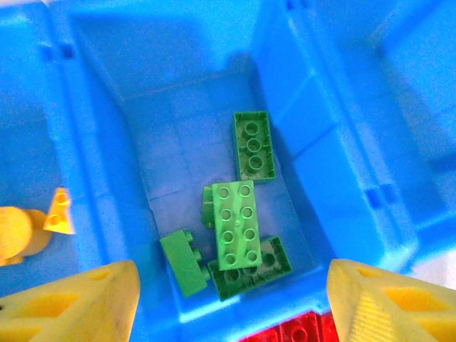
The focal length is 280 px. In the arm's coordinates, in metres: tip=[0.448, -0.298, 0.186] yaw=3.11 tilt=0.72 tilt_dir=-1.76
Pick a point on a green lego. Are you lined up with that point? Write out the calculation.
Green lego: pixel (192, 276)
Where the gripper would land, going straight down: (208, 257)
Error right in the picture ≈ -0.014 m
Error up in the picture ≈ -0.011 m
Picture right, in the arm's axes = (cos(yaw), sin(yaw)) = (cos(3.11), sin(3.11)) = (-1.000, 0.032)
Picture up, in the arm's axes = (-sin(yaw), cos(yaw)) = (-0.032, -1.000)
Move = error right · picture right + error up · picture up = -0.014 · (-1.000, 0.032) + (-0.011) · (-0.032, -1.000) = (0.014, 0.011) m
Target = tip + move = (0.448, -0.298) + (0.014, 0.011) = (0.462, -0.287) m
Length of the move = √(0.014² + 0.011²) = 0.018 m
Lined up (within 0.02 m)? 0.018 < 0.02, so yes
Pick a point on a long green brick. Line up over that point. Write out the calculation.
Long green brick: pixel (252, 130)
Where the gripper would land, going straight down: (208, 257)
Error right in the picture ≈ 0.039 m
Error up in the picture ≈ 0.114 m
Picture right, in the arm's axes = (cos(yaw), sin(yaw)) = (cos(3.11), sin(3.11)) = (-1.000, 0.032)
Picture up, in the arm's axes = (-sin(yaw), cos(yaw)) = (-0.032, -1.000)
Move = error right · picture right + error up · picture up = 0.039 · (-1.000, 0.032) + 0.114 · (-0.032, -1.000) = (-0.043, -0.113) m
Target = tip + move = (0.448, -0.298) + (-0.043, -0.113) = (0.405, -0.411) m
Length of the move = √((-0.043)² + (-0.113)²) = 0.121 m
Lined up before the move (within 0.02 m)? 0.121 ≥ 0.02, so no
